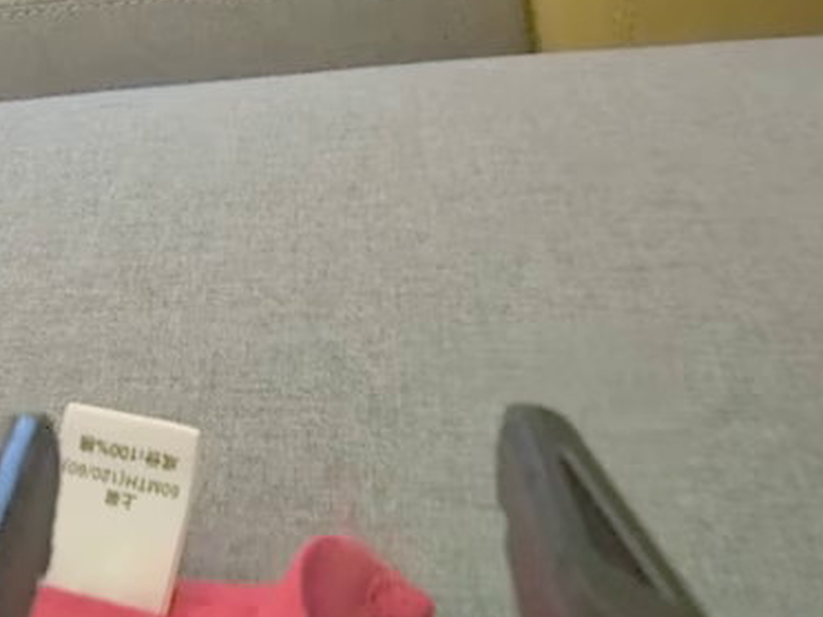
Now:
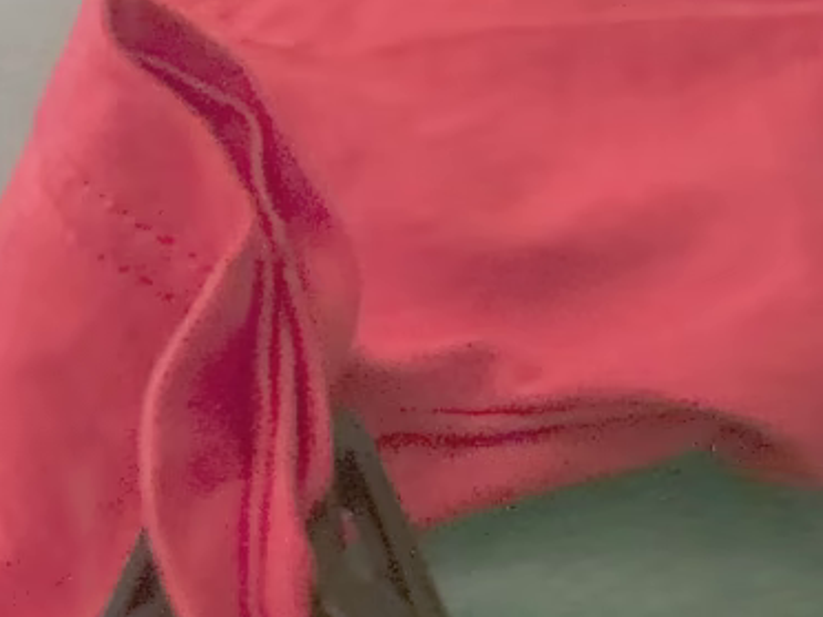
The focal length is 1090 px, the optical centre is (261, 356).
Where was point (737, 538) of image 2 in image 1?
out of view
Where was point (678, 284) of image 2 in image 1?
out of view
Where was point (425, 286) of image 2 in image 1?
out of view
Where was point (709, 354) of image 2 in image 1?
out of view
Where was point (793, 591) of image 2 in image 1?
out of view
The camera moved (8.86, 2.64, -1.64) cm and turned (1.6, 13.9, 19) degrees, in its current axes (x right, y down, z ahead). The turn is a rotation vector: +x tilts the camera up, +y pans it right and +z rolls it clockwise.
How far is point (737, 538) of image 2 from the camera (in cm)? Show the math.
In image 1: out of view, so can't triangulate
Depth by eye ≈ 15.6 cm
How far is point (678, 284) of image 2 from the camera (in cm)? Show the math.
In image 1: out of view, so can't triangulate
Depth by eye ≈ 14.4 cm
